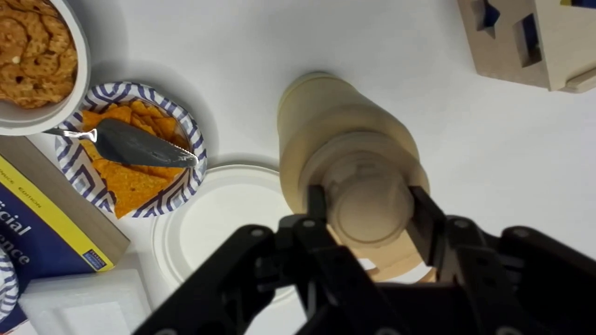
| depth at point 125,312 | 401 mm |
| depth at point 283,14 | 353 mm |
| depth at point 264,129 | 397 mm |
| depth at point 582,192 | 463 mm |
